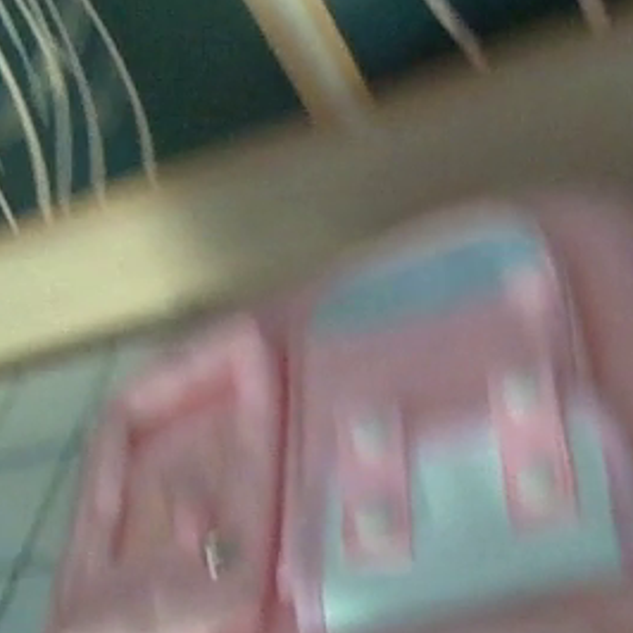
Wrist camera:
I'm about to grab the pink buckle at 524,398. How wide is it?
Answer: 0.9 inches
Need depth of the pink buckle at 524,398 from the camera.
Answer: 12.8 inches
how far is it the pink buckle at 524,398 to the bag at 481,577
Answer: 2.5 inches
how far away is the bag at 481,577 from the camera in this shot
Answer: 11.7 inches
